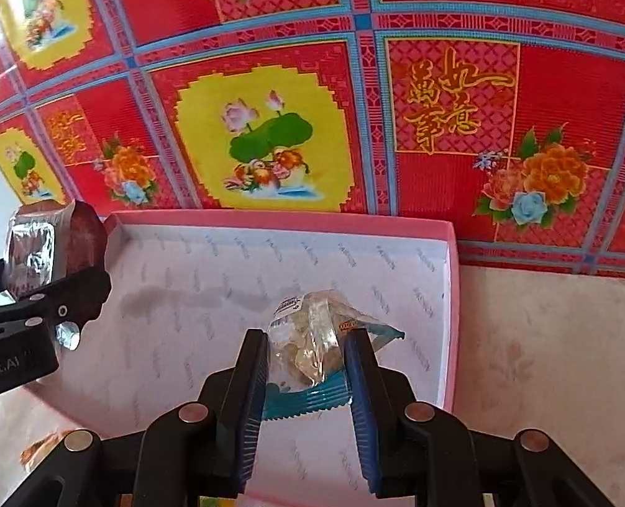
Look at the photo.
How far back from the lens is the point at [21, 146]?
288 millimetres
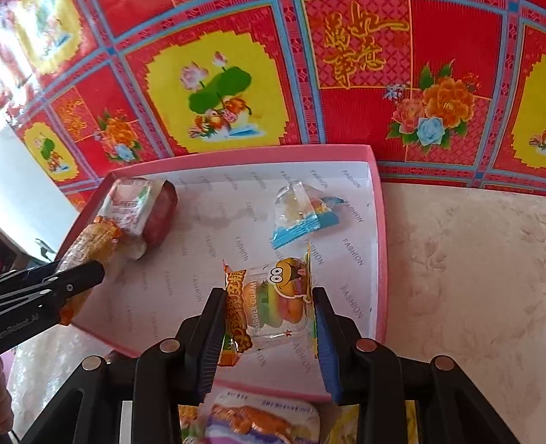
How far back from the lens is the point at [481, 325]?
117 millimetres
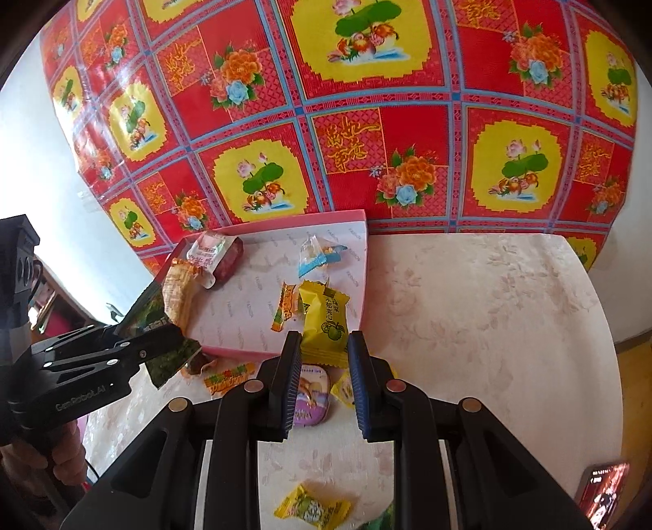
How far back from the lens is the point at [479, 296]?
199 millimetres
